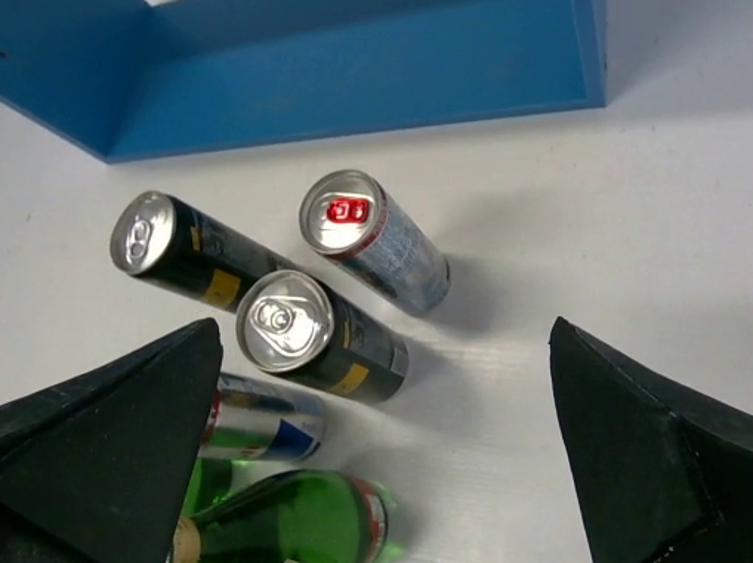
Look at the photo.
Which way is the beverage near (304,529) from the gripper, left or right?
left
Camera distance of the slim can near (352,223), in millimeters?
~318 millimetres
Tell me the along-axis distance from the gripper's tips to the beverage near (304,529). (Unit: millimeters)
~6 millimetres
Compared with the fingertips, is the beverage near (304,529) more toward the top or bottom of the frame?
bottom
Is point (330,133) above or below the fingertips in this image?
above
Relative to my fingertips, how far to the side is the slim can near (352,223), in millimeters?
left 23 millimetres
